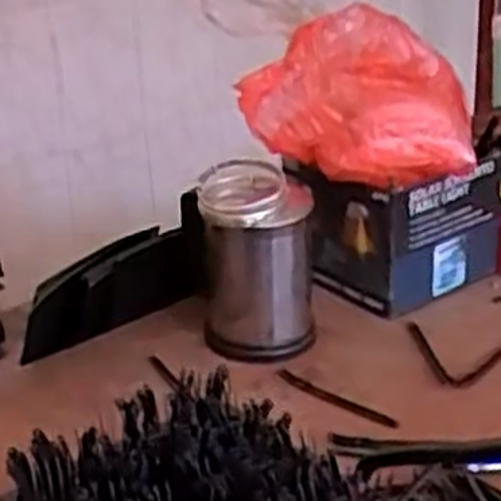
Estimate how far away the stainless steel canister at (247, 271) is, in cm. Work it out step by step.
Opposite edges: (254, 159), (256, 361)
Actual size ≈ 14.8 cm
Apparent size = √((256 − 254)² + (361 − 159)²) = 202 px
Focal length ≈ 970 px
Distance from the camera = focal length × actual size ÷ apparent size = 970 × 14.8 ÷ 202 = 71.1 cm
